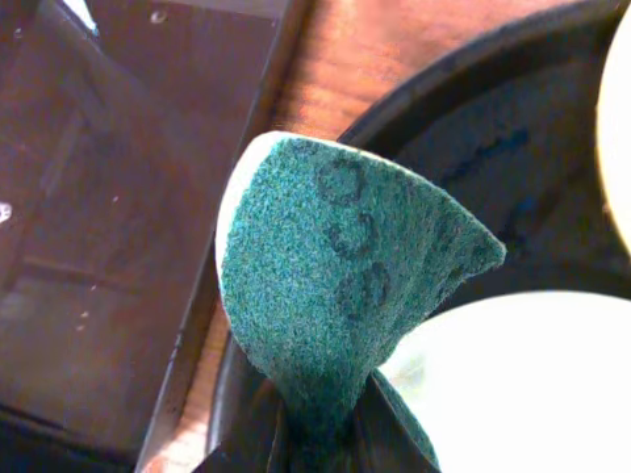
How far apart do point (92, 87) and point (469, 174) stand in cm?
17.6

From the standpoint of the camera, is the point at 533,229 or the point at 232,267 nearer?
the point at 232,267

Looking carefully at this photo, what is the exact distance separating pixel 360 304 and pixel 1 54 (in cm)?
23.6

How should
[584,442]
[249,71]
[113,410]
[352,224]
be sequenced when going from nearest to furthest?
[352,224]
[584,442]
[113,410]
[249,71]

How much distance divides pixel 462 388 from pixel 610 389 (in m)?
0.053

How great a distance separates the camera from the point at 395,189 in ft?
0.228

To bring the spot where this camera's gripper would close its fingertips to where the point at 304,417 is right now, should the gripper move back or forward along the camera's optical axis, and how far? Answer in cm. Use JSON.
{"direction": "back", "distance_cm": 1.9}

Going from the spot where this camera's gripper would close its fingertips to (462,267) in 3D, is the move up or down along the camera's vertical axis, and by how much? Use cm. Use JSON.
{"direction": "up", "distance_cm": 2.8}

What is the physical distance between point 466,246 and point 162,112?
0.164 meters

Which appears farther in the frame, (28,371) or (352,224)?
(28,371)

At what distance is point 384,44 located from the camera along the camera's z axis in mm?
197

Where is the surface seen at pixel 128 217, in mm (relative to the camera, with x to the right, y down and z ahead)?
(-82, -8, 186)

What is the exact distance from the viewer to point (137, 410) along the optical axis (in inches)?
6.64

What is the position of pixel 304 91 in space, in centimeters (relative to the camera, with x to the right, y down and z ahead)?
(-0.5, -6.6, 19.5)

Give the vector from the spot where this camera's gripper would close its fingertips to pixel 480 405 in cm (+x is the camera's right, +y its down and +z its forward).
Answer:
(6.0, 2.7, 5.9)

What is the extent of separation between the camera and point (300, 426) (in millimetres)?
76

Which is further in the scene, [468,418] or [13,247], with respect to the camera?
[13,247]

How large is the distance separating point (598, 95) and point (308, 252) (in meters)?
0.170

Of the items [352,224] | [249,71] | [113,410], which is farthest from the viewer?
[249,71]

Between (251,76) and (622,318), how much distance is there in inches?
7.09

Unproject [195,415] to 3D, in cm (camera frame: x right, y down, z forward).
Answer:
(-4.8, 7.1, 16.9)

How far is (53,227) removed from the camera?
18.9cm

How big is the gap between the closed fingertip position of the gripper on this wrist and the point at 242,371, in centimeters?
6.5

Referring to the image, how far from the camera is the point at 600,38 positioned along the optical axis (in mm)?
168

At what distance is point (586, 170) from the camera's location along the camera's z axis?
0.171m

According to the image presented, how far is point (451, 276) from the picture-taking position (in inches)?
3.04

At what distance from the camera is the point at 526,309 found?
0.158m
